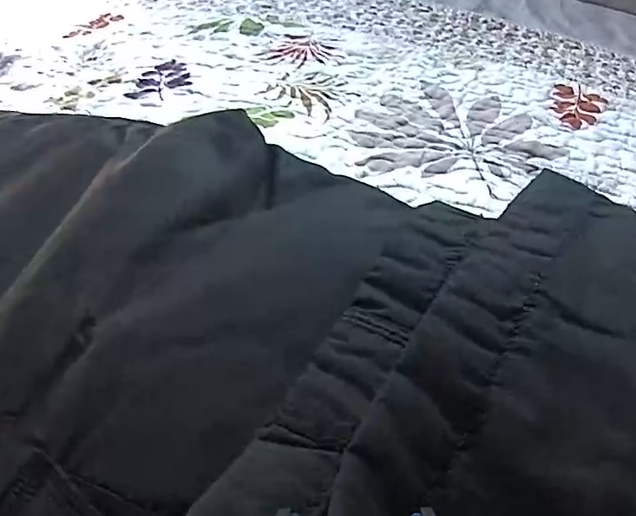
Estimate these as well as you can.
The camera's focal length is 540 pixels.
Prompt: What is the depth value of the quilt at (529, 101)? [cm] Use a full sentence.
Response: The quilt at (529, 101) is at a depth of 45.4 cm.

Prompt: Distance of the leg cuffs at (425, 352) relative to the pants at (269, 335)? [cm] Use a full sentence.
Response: The distance separating the pants at (269, 335) and the leg cuffs at (425, 352) is roughly 6.4 cm.

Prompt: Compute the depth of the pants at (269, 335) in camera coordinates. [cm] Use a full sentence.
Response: The estimated depth of the pants at (269, 335) from the camera is 18.7 cm.

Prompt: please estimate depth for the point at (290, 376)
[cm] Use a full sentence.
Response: The depth at the point at (290, 376) is 17.5 cm.

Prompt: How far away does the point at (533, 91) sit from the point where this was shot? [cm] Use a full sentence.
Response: The range from the camera to the point at (533, 91) is 47.0 cm.

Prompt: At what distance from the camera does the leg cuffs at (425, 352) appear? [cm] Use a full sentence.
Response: The leg cuffs at (425, 352) have a depth from the camera of 14.5 cm.

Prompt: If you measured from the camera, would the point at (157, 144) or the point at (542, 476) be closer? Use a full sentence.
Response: Between the point at (157, 144) and the point at (542, 476), the one that comes first in depth is the point at (542, 476).

